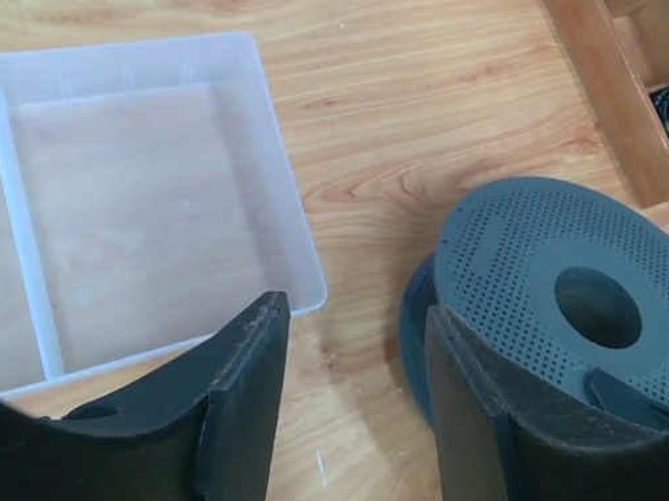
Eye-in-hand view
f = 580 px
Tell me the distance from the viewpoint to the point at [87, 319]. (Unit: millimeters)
roughly 337 mm
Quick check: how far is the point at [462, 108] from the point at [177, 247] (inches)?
roughly 9.5 in
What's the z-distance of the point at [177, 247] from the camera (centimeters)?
roughly 36.0 cm
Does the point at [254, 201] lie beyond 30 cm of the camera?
yes
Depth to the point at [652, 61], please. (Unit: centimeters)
roughly 51.4 cm
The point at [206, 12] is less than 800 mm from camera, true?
yes
